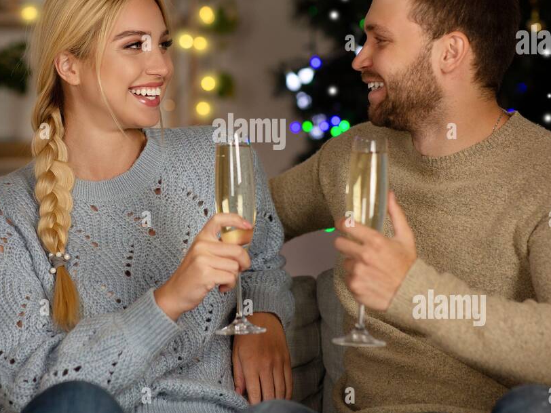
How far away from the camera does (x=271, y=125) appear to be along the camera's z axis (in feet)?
13.8

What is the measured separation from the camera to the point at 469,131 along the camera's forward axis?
1695 millimetres

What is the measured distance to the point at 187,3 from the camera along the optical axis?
13.1 ft

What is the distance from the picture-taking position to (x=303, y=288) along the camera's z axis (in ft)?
6.79

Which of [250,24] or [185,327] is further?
[250,24]

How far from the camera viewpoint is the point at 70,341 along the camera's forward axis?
4.81 ft

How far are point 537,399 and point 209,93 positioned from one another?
9.23ft

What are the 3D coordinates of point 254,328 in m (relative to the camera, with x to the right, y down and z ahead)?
(-0.03, 0.18, 1.43)

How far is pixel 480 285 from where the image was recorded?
1.62 m

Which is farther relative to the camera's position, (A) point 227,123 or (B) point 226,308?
(A) point 227,123

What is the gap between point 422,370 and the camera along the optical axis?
166 cm

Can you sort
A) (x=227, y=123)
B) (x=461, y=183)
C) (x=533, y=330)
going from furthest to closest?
1. (x=227, y=123)
2. (x=461, y=183)
3. (x=533, y=330)

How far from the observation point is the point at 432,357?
1656 mm

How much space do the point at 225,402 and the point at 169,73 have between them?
0.60m

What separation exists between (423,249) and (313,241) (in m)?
1.88

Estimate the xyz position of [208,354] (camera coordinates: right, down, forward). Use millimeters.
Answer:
(-121, 267, 1729)

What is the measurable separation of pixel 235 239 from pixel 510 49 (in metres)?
0.72

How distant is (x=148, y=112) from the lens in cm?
172

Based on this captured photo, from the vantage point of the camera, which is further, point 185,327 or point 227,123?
point 227,123

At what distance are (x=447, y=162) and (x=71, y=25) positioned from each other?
2.35ft

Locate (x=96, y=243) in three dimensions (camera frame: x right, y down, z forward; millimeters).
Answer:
(-321, 65, 1696)

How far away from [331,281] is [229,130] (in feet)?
1.33

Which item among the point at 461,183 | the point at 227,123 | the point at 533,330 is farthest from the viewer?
the point at 227,123
